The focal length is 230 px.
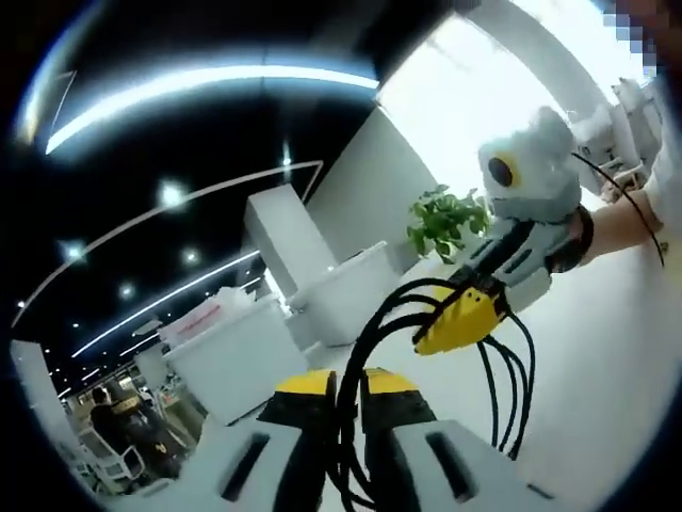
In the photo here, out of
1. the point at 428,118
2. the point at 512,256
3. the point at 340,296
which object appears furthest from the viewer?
the point at 428,118

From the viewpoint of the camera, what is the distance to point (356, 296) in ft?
2.450

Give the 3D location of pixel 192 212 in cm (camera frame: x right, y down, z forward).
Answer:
(-235.1, -70.7, 273.1)

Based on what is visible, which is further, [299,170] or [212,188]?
[299,170]

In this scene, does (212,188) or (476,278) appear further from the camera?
(212,188)

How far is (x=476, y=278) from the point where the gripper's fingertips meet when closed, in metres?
0.099

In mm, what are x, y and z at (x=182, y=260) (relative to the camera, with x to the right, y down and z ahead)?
(-3195, 17, 3468)

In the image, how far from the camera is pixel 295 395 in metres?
0.077

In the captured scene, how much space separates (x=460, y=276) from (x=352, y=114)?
10.912 ft

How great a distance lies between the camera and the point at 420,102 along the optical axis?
2046 millimetres

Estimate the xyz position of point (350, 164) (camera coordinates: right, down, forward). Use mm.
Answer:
(20, -1475, 3279)

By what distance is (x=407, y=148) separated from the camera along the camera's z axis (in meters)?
2.462

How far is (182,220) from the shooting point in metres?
2.691

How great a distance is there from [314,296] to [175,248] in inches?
147.28

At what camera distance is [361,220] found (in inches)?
141.11

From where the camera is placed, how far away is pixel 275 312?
63.5 centimetres

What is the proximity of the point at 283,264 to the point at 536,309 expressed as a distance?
2.771 metres

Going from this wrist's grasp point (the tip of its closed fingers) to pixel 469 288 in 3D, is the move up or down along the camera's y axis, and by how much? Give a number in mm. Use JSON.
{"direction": "up", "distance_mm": 32}

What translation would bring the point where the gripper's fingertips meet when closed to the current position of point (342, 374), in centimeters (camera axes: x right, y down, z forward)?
(-1.3, 23.0, 37.4)

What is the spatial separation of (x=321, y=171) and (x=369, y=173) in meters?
1.080

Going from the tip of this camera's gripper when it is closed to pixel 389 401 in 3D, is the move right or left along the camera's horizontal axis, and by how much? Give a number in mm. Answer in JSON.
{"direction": "right", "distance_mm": 18}

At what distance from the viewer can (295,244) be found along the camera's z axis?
9.650 feet

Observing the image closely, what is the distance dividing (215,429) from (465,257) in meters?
1.095

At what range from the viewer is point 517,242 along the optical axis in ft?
0.434

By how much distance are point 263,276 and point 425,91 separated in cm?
488.5

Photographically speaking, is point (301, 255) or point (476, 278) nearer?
point (476, 278)

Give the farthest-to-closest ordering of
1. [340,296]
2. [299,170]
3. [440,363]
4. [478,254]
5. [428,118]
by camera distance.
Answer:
1. [299,170]
2. [428,118]
3. [340,296]
4. [440,363]
5. [478,254]
